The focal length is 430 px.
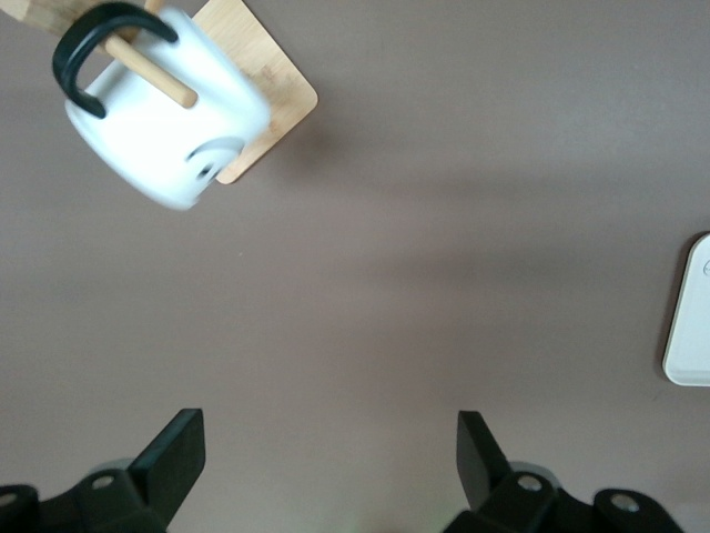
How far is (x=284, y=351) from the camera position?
0.600m

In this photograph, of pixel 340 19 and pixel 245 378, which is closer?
pixel 340 19

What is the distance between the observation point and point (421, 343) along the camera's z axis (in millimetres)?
598

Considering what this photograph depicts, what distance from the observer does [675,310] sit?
58.5cm

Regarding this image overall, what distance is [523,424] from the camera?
2.070 ft

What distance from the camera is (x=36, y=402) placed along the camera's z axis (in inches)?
24.43

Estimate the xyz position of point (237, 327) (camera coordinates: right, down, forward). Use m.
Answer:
(-0.166, 0.077, 0.591)

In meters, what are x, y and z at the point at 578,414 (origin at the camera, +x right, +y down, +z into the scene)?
(0.323, 0.211, 0.627)

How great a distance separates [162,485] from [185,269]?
1.596 ft

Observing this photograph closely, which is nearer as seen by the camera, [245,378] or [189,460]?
[189,460]

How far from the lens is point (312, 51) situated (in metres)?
0.503

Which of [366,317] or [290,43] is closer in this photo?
[290,43]

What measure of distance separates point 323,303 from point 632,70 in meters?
0.476

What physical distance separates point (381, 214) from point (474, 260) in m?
0.137

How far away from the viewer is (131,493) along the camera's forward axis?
10.0 cm

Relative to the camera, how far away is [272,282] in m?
0.575

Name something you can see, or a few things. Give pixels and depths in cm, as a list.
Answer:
- cup [162,117]: 23.2 cm

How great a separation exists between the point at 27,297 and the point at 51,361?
97 millimetres
